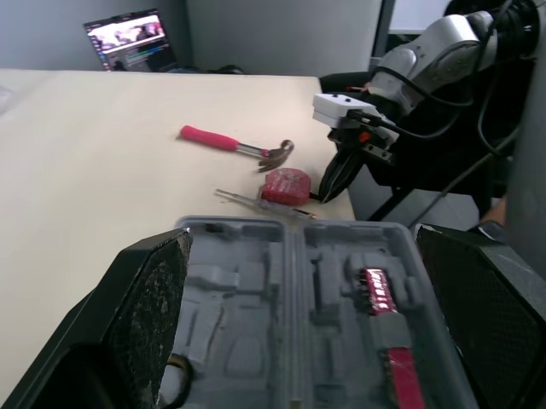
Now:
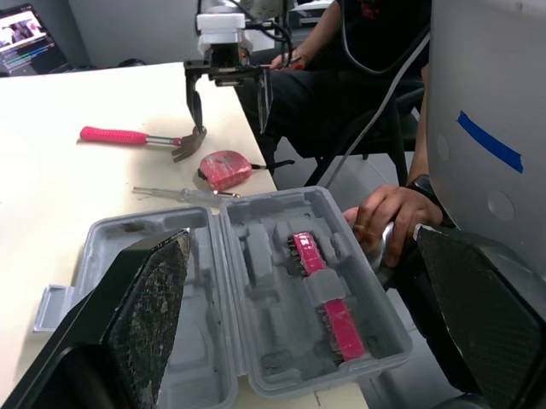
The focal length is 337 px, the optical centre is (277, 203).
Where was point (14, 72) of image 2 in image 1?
[132, 67]
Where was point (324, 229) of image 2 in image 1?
[399, 270]
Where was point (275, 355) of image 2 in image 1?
[330, 389]
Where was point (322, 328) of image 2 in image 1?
[382, 373]
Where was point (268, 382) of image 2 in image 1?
out of view
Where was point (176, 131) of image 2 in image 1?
[266, 143]
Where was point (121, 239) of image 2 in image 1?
[201, 238]
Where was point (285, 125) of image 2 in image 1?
hidden
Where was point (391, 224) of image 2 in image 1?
hidden
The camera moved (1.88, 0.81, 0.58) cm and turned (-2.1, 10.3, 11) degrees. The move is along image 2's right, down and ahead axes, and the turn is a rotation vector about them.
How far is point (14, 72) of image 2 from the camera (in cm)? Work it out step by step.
In image 1: (132, 67)
Lens distortion: small
Corrected for the turn = (132, 67) rotated by (2.1, -10.3, -11) degrees = (22, 77)
Shift in x = 22 − 14 = 8 px, too small to triangulate
Depth ≈ 82.5 cm
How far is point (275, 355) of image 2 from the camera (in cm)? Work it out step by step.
In image 1: (330, 389)
Lens distortion: small
Corrected for the turn = (330, 389) rotated by (2.1, -10.3, -11) degrees = (301, 362)
Shift in x = 301 − 275 = 26 px
Pixels from centre = 301 − 277 = 24 px
Depth = (focal length × move right − pixels from centre × move ahead) ÷ shift = (337 × 1.88 − 24 × 0.58) ÷ 26 = (633.56 − 13.92) ÷ 26 = 619.64 ÷ 26 = 23.8 cm
